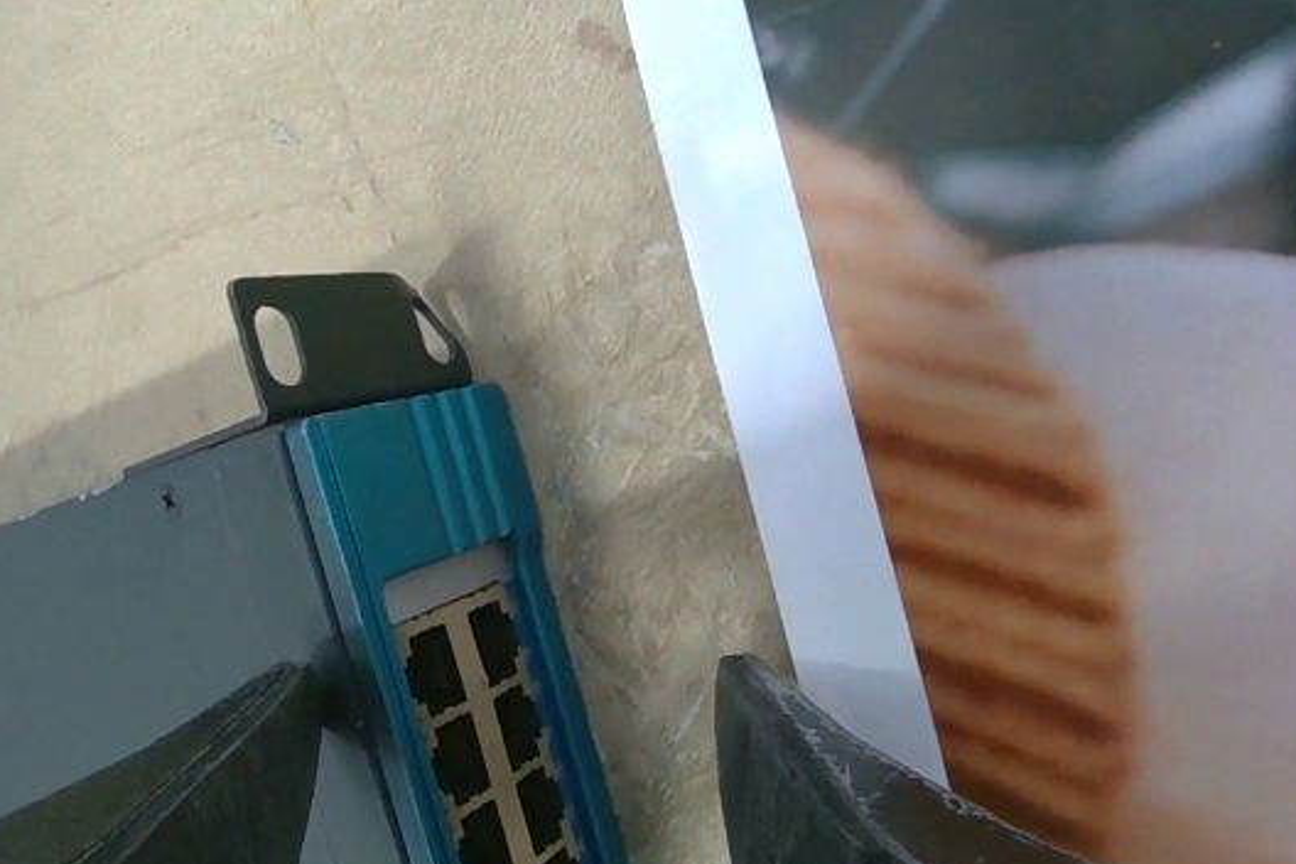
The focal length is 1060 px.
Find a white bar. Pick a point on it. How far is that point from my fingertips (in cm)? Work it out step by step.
Where the fingertips would meet: at (522, 677), depth ~ 14.8 cm
White bar: at (688, 23), depth ~ 13.8 cm
Forward = object depth - fingertip depth = 13.8 - 14.8 = -1.0 cm
Right of the fingertips ~ 2.2 cm
Down from the fingertips ~ -8.7 cm
Total distance = sqrt(forward**2 + right**2 + down**2) = sqrt((-1.0)**2 + 2.2**2 + (-8.7)**2) = 9.0 cm
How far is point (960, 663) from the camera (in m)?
0.134
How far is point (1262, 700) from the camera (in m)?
0.115
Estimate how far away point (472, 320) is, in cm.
17.6
